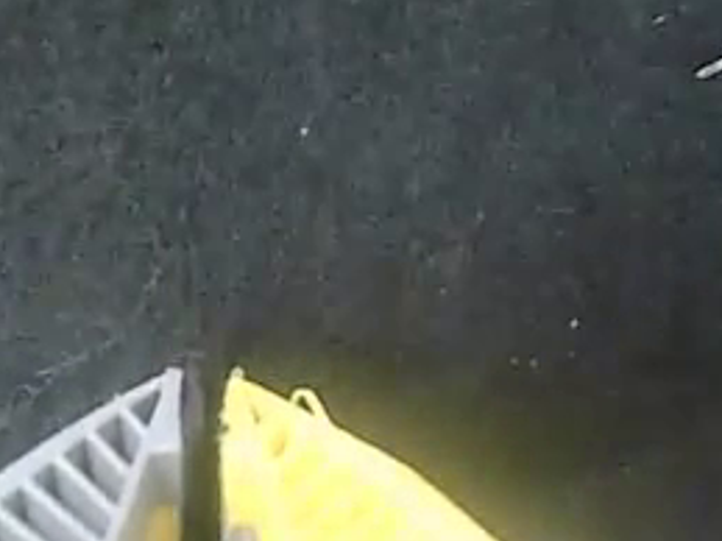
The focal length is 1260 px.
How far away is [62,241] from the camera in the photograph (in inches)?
5.62

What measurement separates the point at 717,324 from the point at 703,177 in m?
0.016

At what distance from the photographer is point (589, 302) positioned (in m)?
0.142

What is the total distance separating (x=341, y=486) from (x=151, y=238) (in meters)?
0.044

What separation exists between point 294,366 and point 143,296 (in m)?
0.019

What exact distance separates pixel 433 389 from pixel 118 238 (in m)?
0.039

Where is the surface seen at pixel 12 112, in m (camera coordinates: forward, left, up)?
(0.143, 0.040, 0.018)

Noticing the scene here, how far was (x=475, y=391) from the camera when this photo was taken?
0.466 feet

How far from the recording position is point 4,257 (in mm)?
143

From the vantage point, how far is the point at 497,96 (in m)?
0.142

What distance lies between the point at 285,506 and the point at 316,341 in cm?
3.4

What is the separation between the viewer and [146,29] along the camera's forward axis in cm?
14.3

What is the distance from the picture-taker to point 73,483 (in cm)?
11.0

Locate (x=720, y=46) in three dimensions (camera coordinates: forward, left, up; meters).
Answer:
(0.142, -0.040, 0.025)

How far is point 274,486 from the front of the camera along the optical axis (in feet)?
0.371

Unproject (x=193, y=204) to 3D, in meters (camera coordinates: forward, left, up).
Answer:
(0.143, 0.019, 0.007)

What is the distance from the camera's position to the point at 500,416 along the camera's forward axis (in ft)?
0.466

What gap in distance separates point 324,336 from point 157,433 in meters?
0.030
